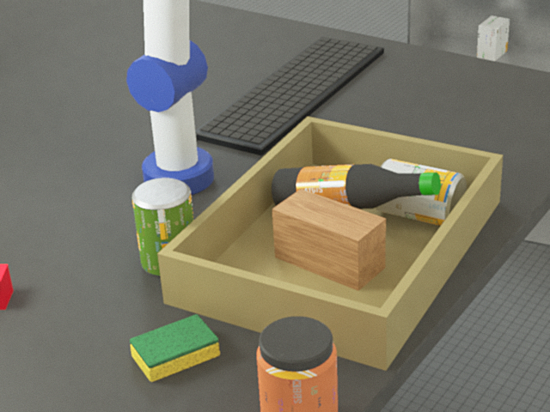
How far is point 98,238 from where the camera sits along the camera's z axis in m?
1.450

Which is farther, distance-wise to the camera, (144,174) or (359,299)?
(144,174)

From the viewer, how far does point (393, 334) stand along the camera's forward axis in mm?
1180

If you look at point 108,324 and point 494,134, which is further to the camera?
point 494,134

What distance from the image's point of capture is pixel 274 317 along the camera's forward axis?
1.230 meters

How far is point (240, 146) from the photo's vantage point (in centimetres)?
164.0

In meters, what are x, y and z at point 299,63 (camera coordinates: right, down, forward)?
(0.044, -0.256, 1.885)

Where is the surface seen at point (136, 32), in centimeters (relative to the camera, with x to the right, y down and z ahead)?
(-27.5, -34.5, 209.1)

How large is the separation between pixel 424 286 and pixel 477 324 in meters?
1.038

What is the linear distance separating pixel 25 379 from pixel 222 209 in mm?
335

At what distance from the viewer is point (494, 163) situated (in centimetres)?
142.3

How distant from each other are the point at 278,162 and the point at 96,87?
1.722ft

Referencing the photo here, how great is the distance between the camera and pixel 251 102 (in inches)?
69.04

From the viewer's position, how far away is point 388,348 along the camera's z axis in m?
1.177

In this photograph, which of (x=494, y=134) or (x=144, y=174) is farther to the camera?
(x=494, y=134)

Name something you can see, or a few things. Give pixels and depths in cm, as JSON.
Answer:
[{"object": "block", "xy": [329, 239], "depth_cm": 130.2}, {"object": "can", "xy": [160, 217], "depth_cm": 131.0}]

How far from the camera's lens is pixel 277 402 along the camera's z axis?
3.458 ft

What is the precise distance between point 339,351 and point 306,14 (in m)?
2.758
